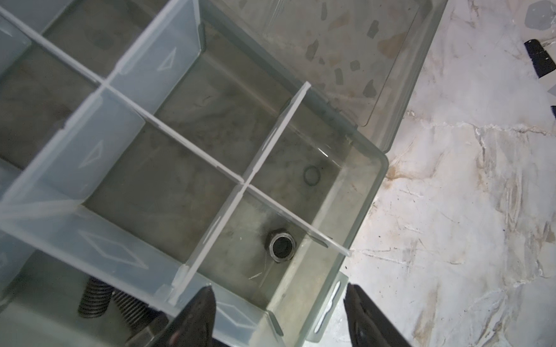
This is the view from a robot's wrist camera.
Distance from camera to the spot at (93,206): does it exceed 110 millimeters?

yes

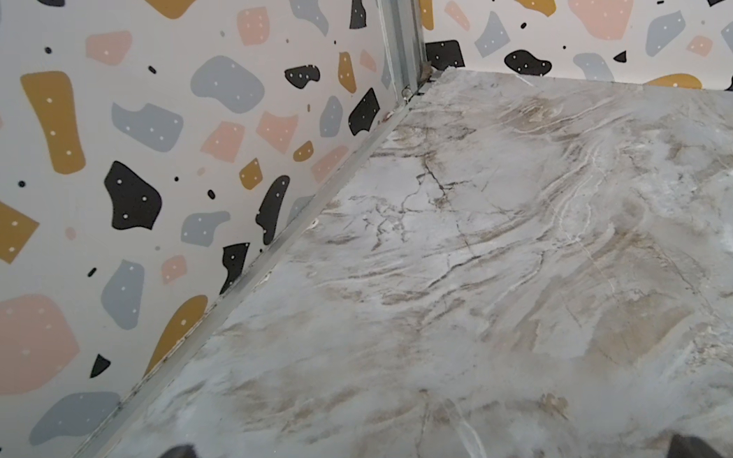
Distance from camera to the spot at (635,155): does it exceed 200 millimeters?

yes

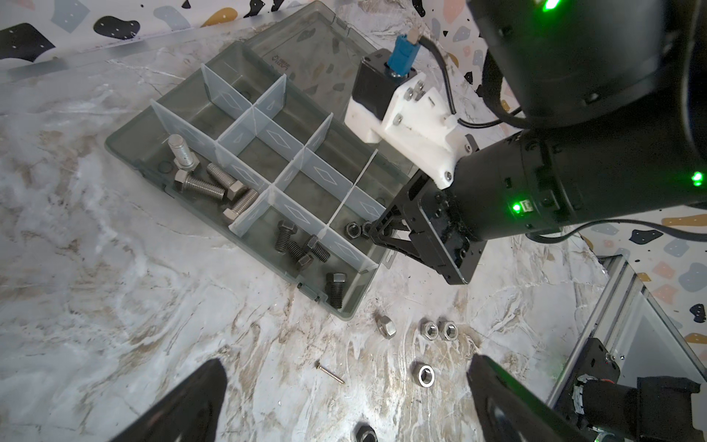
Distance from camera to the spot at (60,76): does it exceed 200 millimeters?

yes

